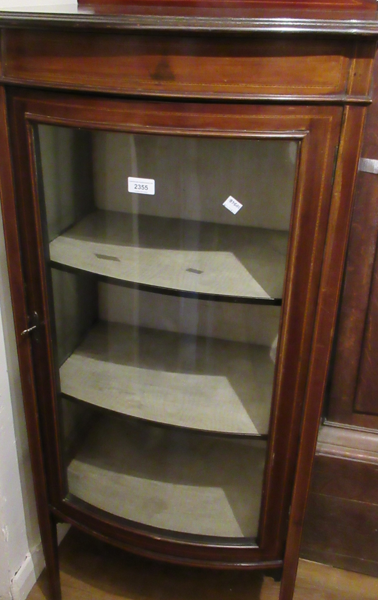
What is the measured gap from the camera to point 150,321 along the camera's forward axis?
3.65 feet

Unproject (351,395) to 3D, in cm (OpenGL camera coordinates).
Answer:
(37, -22, -128)

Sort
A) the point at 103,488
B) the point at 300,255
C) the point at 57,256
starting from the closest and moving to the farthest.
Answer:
1. the point at 300,255
2. the point at 57,256
3. the point at 103,488

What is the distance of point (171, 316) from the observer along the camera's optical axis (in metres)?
1.09

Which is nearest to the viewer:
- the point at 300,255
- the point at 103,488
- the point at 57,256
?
the point at 300,255

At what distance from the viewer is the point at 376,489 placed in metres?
1.30

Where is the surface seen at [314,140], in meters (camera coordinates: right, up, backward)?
(0.17, 0.21, -0.75)

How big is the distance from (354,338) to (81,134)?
73 centimetres

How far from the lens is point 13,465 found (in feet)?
3.96

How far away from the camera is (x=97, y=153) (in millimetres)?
923

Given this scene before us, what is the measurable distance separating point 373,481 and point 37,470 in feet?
2.49

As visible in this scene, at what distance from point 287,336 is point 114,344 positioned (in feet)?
1.38

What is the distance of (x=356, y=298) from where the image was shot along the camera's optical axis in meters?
1.19

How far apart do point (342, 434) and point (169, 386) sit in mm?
479

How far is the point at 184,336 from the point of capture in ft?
3.66

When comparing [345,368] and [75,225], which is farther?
[345,368]

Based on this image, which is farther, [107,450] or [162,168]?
[107,450]

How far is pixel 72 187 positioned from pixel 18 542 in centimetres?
84

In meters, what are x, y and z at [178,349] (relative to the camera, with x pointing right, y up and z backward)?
(-0.02, -0.10, -1.12)

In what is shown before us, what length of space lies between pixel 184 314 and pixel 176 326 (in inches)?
1.6

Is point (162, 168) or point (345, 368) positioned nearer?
point (162, 168)

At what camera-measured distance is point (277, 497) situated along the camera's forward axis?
100 cm

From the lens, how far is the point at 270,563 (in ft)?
3.47
